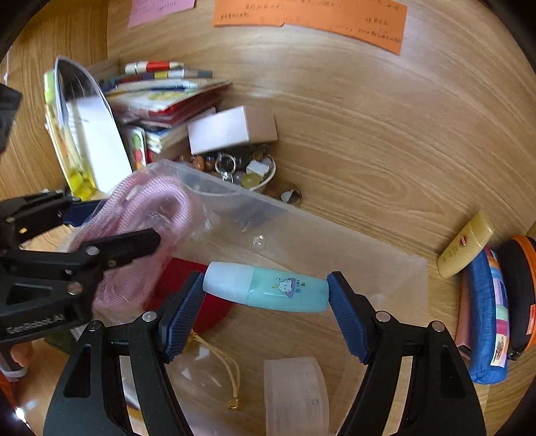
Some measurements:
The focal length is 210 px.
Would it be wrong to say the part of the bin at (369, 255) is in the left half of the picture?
Yes
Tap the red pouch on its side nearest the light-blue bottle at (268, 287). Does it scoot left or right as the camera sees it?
Left
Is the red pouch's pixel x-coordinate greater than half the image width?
No
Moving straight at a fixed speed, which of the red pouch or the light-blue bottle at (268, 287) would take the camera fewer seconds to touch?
The light-blue bottle
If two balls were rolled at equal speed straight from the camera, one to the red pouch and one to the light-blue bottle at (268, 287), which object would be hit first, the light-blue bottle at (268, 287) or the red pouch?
The light-blue bottle
